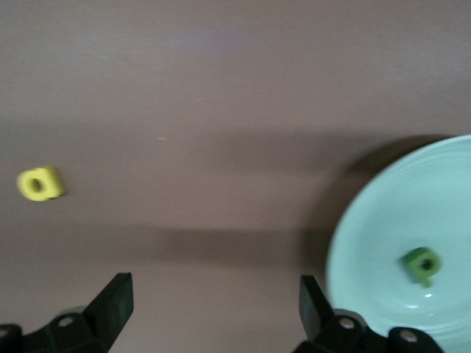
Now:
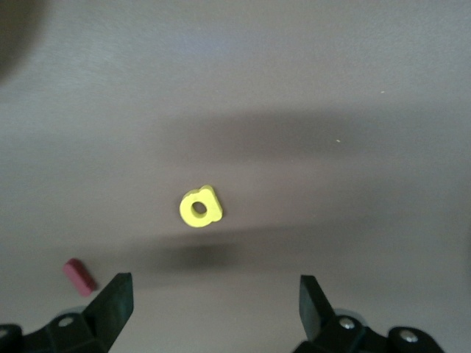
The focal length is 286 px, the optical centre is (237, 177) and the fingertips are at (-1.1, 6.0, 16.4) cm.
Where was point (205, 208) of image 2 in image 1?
[44, 185]
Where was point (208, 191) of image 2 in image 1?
[49, 171]
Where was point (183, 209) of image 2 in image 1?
[21, 184]
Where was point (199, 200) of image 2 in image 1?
[39, 178]
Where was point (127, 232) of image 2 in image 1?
out of view
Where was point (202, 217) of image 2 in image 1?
[40, 192]
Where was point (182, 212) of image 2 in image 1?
[21, 186]
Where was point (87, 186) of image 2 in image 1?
out of view
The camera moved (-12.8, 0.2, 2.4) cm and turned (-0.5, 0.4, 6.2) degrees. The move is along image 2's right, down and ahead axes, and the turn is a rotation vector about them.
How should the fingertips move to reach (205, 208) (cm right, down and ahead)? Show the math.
Match in image 1: (44, 185)
Lens distortion: small
With the camera's turn undone = (44, 185) rotated by (0.5, -0.4, -6.2) degrees = (43, 204)
Shift in x = 43 - 205 = -162 px
Pixels from centre = 43 - 237 = -194 px
Depth = (focal length × move right - pixels from centre × move ahead) / shift = (286 × (-12.8) - (-194) × 2.4) / (-162) = (-3660.8 - (-465.6)) / (-162) = -3195.2 / (-162) = 19.7 cm
Right of the camera = (x - centre x) × depth / focal length = (205 - 237) × 19.7 / 286 = -2.2 cm
Down from the camera = (y - centre y) × depth / focal length = (208 - 177) × 19.7 / 286 = 2.1 cm
From the fingertips = (right, down, depth) - fingertips = (-2.2, 2.1, 19.7) - (-1.1, 6.0, 16.4) = (-1.1, -3.9, 3.3) cm
Is that point where the fingertips would close? no
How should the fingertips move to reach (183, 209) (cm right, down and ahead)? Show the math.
Match in image 1: (21, 184)
Lens distortion: small
With the camera's turn undone = (21, 184) rotated by (0.5, -0.4, -6.2) degrees = (20, 205)
Shift in x = 20 - 183 = -163 px
Pixels from centre = 20 - 237 = -217 px
Depth = (focal length × move right - pixels from centre × move ahead) / shift = (286 × (-12.8) - (-217) × 2.4) / (-163) = (-3660.8 - (-520.8)) / (-163) = -3140 / (-163) = 19.3 cm
Right of the camera = (x - centre x) × depth / focal length = (183 - 237) × 19.3 / 286 = -3.6 cm
Down from the camera = (y - centre y) × depth / focal length = (209 - 177) × 19.3 / 286 = 2.2 cm
From the fingertips = (right, down, depth) - fingertips = (-3.6, 2.2, 19.3) - (-1.1, 6.0, 16.4) = (-2.5, -3.8, 2.9) cm
Is that point where the fingertips would close? no
